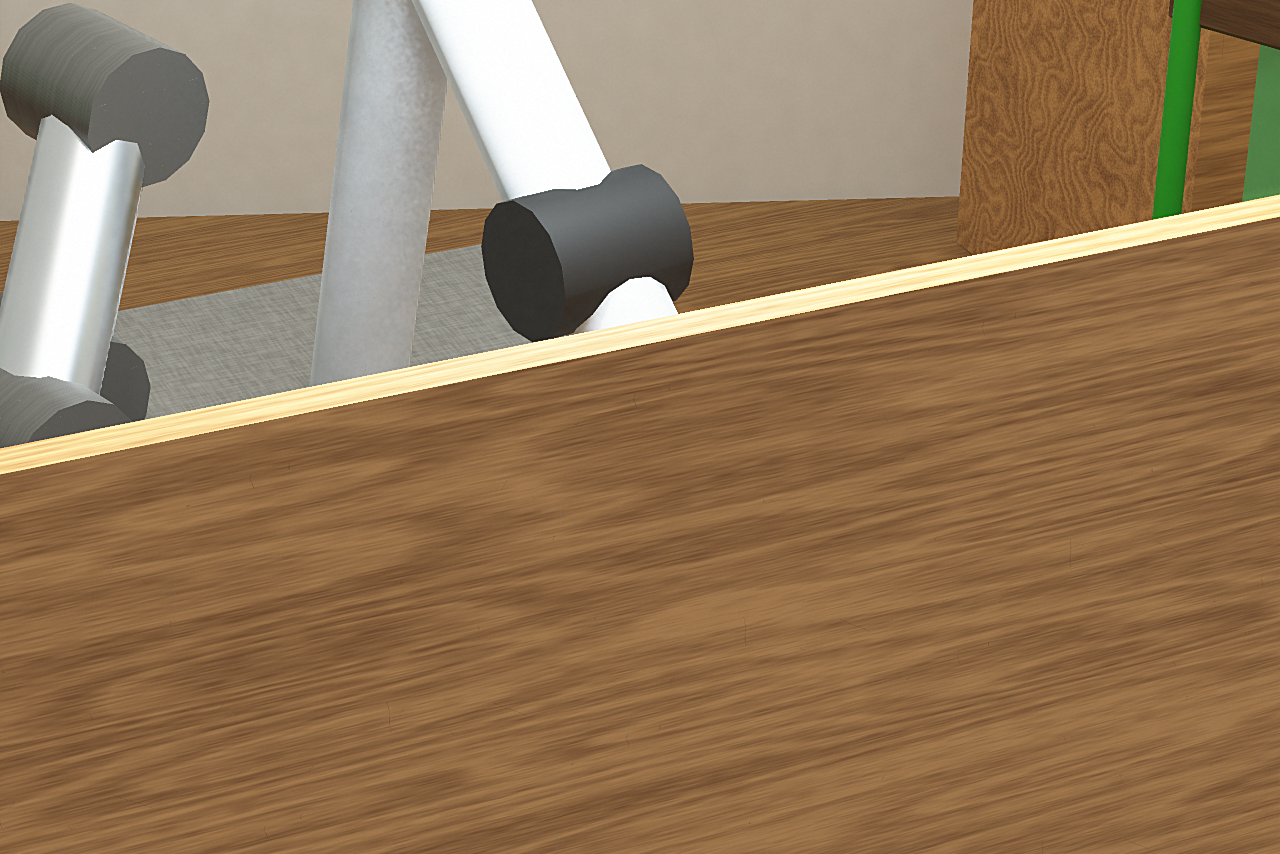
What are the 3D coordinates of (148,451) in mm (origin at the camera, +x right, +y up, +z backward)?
(-192, -10, -1315)

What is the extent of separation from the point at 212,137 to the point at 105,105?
2.378 m

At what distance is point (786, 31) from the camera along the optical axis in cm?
438.9

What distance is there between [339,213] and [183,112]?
0.113 m

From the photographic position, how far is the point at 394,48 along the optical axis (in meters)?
1.982

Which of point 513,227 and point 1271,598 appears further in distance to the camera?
point 513,227

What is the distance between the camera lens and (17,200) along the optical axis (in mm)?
4387

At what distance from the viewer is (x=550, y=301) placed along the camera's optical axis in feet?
6.033

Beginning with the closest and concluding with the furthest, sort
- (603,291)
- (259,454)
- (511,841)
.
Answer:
(259,454), (511,841), (603,291)

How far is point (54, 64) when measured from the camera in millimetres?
2040

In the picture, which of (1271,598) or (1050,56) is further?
(1050,56)

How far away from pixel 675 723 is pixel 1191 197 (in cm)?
248.7

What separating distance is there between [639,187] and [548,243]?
7.2 centimetres

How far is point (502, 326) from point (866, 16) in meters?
1.900

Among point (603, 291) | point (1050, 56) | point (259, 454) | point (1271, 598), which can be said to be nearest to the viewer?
point (259, 454)

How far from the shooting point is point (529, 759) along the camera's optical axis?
4.818ft

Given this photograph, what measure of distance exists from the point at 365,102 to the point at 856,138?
2.509 meters

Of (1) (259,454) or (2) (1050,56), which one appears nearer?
(1) (259,454)

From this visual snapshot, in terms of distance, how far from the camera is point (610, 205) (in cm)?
184.9

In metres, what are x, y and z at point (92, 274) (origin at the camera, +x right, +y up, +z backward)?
(-0.326, 0.091, -2.001)

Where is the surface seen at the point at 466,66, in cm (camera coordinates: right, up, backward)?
(-9.7, 20.2, -188.9)

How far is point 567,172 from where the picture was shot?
73.21 inches

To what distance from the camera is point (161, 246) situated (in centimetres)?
434.0
